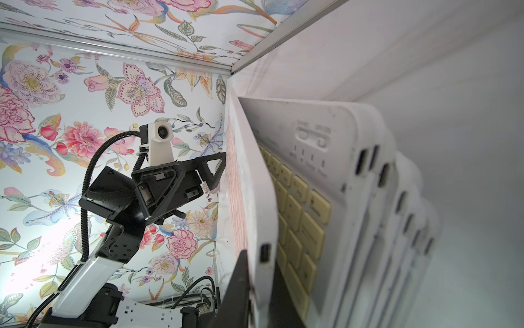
Please check if the fingers are aligned to the yellow-keyed keypad at [297, 216] within 0.56 inches.
No
